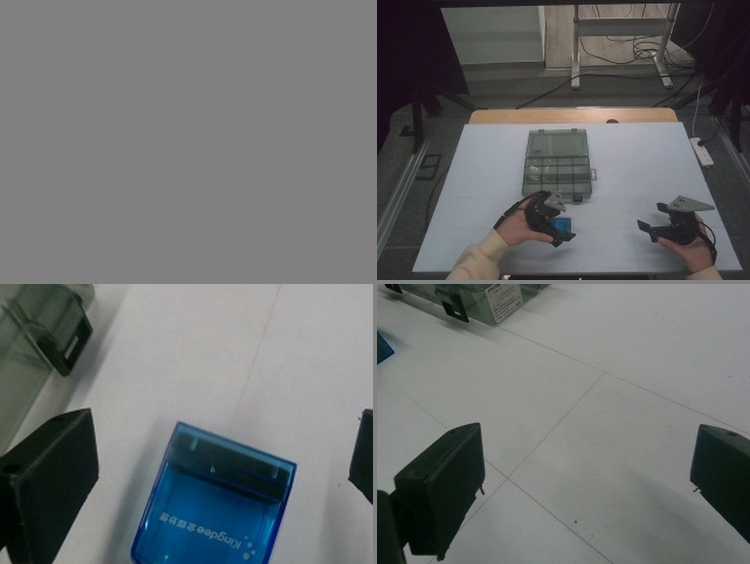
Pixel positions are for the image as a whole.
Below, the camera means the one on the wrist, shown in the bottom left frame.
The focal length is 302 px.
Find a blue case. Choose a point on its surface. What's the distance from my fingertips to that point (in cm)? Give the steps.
Where the fingertips would meet: at (218, 437), depth ≈ 10.8 cm
Blue case: at (212, 524), depth ≈ 11.0 cm
Forward = object depth − fingertip depth = 11.0 − 10.8 = 0.2 cm
Right of the fingertips ≈ -0.2 cm
Down from the fingertips ≈ 3.2 cm
Distance = √(forward² + right² + down²) = √(0.2² + (-0.2)² + 3.2²) = 3.2 cm
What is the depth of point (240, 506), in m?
0.113
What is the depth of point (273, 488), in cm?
11.5
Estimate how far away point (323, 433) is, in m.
0.147
